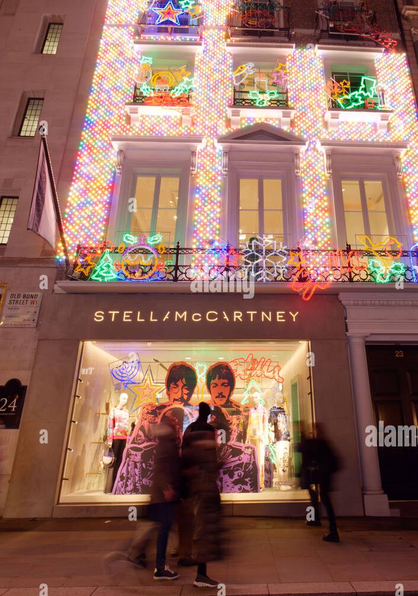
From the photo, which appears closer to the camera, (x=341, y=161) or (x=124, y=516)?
(x=124, y=516)

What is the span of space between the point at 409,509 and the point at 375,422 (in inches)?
78.6

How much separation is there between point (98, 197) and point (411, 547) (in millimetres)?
10785

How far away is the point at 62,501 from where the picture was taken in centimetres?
821

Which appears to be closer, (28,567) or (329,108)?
(28,567)

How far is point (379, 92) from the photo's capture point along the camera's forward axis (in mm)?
12496

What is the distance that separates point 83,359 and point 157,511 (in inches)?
210

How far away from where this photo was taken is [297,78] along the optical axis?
505 inches

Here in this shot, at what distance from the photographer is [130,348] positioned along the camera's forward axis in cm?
978

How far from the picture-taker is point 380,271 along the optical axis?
32.0 ft

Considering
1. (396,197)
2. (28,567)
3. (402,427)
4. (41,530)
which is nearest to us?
(28,567)

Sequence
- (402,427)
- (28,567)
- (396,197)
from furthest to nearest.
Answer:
(396,197)
(402,427)
(28,567)

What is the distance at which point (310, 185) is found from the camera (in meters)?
11.2

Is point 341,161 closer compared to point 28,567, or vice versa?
point 28,567

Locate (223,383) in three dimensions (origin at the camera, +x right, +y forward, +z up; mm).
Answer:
(374, 9541, -2189)

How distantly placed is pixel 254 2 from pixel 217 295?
1181 centimetres

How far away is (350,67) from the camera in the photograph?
13.2 meters

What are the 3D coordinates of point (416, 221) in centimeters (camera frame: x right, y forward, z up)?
(597, 1072, 218)

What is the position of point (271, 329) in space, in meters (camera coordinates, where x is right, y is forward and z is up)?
(1.59, 9.42, -0.79)

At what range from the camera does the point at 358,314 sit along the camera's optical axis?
30.9ft

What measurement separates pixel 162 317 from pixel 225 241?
272 centimetres

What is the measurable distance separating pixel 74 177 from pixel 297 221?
6518 mm

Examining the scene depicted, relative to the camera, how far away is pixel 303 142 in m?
11.4
